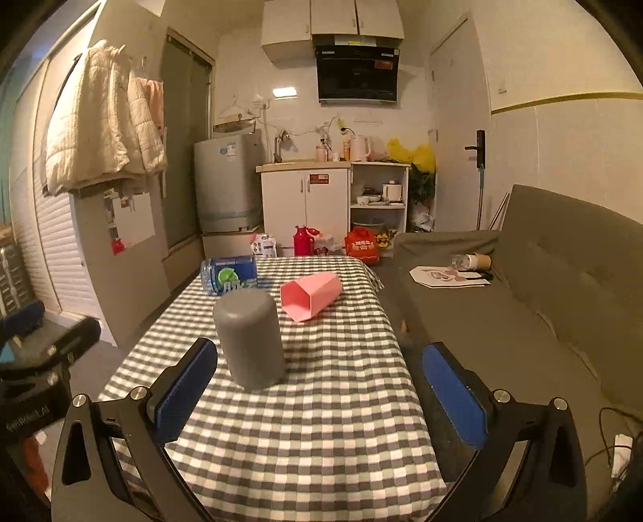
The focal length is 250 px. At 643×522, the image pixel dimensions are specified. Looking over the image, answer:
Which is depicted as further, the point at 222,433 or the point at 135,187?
the point at 135,187

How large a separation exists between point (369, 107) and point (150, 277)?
7.458 feet

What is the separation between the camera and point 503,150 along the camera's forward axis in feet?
3.15

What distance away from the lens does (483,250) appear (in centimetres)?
101.6

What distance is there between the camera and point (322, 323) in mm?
372

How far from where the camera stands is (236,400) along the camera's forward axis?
0.774 feet

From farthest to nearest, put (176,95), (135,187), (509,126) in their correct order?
(176,95)
(135,187)
(509,126)

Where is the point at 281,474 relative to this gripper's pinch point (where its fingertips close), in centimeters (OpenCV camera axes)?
(-3.6, 14.0, 2.8)

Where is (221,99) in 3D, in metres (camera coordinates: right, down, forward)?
(-1.017, -1.723, 1.931)

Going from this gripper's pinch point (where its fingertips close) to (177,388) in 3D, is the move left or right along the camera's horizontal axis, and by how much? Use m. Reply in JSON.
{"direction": "left", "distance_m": 0.050}

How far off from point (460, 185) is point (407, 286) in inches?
44.82

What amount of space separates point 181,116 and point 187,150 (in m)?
0.31

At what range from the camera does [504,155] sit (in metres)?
0.96

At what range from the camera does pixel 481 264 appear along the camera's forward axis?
3.217 feet

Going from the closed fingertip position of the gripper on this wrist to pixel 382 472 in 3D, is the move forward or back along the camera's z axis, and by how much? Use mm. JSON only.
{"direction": "forward", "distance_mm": 25}

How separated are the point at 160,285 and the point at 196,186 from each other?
885 millimetres

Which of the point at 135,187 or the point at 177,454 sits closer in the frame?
the point at 177,454

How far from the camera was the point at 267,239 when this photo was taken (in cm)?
190.4

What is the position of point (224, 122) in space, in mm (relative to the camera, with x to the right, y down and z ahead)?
(-968, -1466, 2024)

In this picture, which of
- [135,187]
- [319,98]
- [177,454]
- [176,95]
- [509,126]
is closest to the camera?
[177,454]

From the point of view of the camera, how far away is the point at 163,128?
3.680 ft

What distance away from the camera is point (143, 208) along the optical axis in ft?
3.99

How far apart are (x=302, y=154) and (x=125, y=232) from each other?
166.2 centimetres

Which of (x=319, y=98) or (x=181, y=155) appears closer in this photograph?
(x=181, y=155)

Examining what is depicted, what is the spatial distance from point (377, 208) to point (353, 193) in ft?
0.82

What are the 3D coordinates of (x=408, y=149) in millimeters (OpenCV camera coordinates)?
(820, -1132, 2043)

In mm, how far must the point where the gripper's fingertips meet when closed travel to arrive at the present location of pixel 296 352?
202
